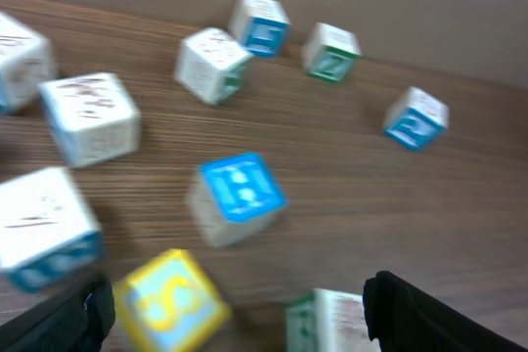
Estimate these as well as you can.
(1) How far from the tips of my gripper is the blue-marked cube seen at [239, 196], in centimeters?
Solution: Roughly 4.9 centimeters
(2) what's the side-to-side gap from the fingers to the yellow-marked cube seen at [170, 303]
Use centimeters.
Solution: Left 2.3 centimeters
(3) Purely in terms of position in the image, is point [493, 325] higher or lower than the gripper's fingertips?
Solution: Lower
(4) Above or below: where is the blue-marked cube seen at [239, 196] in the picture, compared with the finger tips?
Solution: Above
